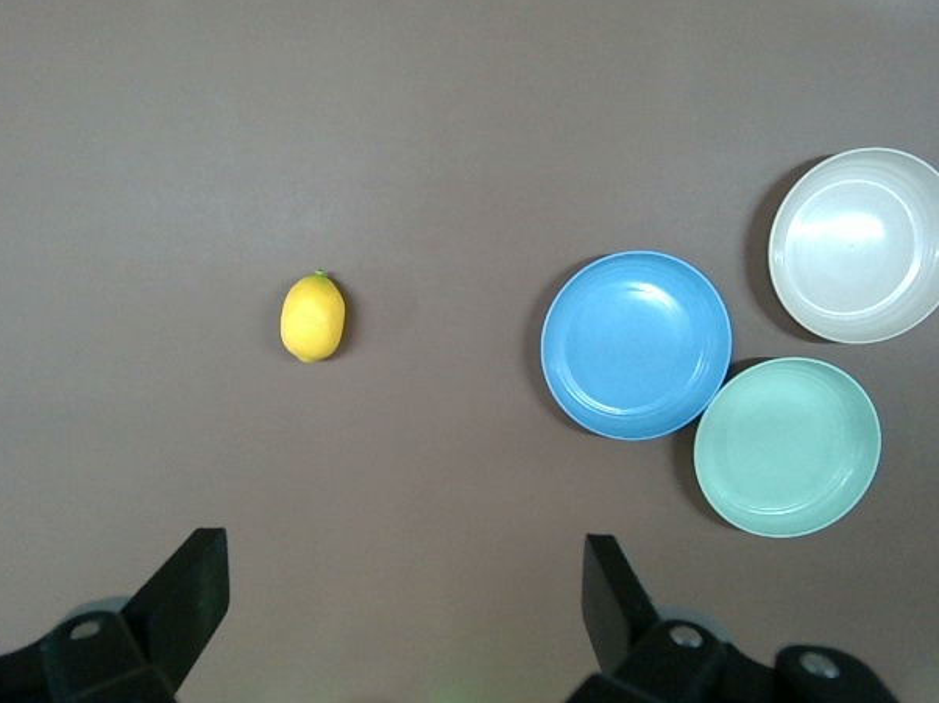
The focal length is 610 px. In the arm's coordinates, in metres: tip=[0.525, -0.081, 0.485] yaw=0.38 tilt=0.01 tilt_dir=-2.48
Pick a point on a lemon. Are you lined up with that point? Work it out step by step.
Lemon: pixel (312, 312)
Spot straight below the gripper: (440, 352)
Offset right in the image: about -0.122 m
Offset up in the image: about 0.049 m
Image right, in the arm's axes = (cos(yaw), sin(yaw)) = (cos(0.38), sin(0.38)) = (0.929, 0.371)
Image up, in the arm's axes = (-sin(yaw), cos(yaw)) = (-0.371, 0.929)
Move = offset right * image right + offset up * image up = -0.122 * (0.929, 0.371) + 0.049 * (-0.371, 0.929) = (-0.132, 0.000) m
Goal = tip + move = (0.525, -0.081) + (-0.132, 0.000) = (0.393, -0.081) m
Distance to move = sqrt((-0.132)^2 + 0.000^2) = 0.132 m
Lined up (within 0.02 m)? 0.132 >= 0.02, so no
